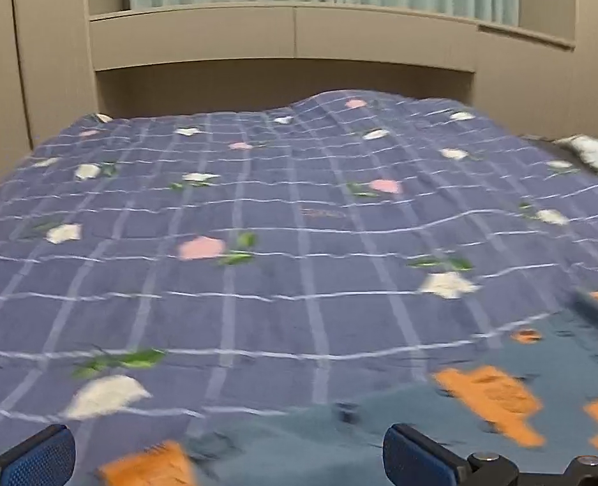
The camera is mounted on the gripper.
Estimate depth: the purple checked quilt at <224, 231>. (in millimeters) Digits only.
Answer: 490
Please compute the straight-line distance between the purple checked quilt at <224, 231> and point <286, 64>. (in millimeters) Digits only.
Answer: 1379
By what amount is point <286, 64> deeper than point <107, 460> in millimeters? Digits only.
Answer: 1482
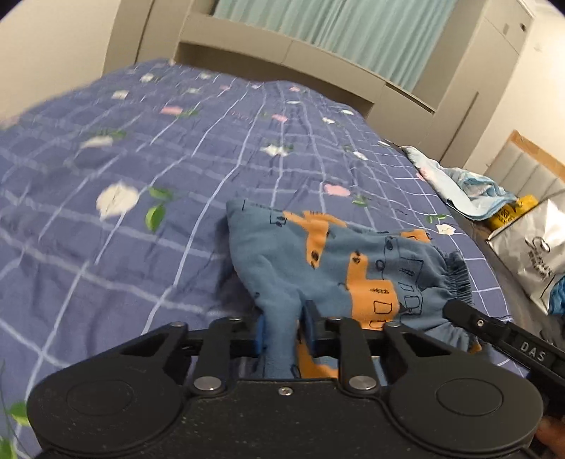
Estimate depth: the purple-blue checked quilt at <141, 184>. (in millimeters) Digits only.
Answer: 244
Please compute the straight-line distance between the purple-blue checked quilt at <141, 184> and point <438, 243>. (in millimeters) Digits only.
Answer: 438
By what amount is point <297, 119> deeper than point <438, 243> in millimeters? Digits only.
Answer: 278
